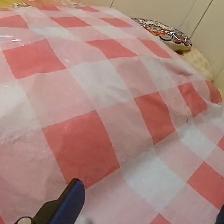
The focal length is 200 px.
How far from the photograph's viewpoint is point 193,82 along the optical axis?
33.8 centimetres

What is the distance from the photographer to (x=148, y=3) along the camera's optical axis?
1.106 meters

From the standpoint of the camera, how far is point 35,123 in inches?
5.85

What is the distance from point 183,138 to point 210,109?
0.123 meters

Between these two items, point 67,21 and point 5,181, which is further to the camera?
point 67,21

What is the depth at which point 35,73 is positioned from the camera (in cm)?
18.1

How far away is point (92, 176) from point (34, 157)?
5.1 cm

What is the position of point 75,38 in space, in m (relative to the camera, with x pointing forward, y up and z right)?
(0.261, 0.099, -0.052)

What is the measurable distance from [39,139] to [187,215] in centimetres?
14.6

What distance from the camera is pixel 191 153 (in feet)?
0.782

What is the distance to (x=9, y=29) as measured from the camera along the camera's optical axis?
0.228 m

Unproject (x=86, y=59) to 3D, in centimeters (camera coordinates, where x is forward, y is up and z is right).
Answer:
(22.7, 5.9, -3.1)

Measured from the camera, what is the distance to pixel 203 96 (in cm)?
34.6

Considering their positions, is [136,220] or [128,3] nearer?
[136,220]

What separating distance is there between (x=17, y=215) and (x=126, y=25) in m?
0.372

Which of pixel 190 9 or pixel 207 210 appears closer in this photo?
pixel 207 210

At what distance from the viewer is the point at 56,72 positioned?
7.56 inches

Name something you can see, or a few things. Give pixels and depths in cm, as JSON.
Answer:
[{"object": "pink-and-white checked plastic sheet", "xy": [32, 94], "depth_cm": 16.4}]
